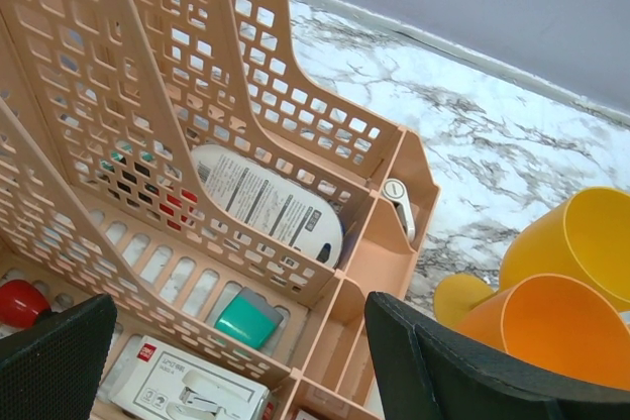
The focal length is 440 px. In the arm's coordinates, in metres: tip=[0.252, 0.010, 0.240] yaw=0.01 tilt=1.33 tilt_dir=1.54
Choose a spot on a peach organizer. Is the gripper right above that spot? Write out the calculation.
Peach organizer: pixel (5, 135)
Spot straight below the gripper: (207, 382)
Gap right in the picture ≈ -0.097 m
Gap up in the picture ≈ 0.072 m
Picture right, in the arm's axes = (cos(yaw), sin(yaw)) = (cos(0.01), sin(0.01)) = (1.000, 0.010)
Picture up, in the arm's axes = (-sin(yaw), cos(yaw)) = (-0.010, 1.000)
Move = gap right · picture right + gap up · picture up = -0.097 · (1.000, 0.010) + 0.072 · (-0.010, 1.000) = (-0.098, 0.071) m
Target = tip + move = (0.252, 0.010) + (-0.098, 0.071) = (0.154, 0.081) m
Distance to move = √((-0.098)² + 0.071²) = 0.121 m
Lined up (within 0.02 m)? 0.121 ≥ 0.02, so no
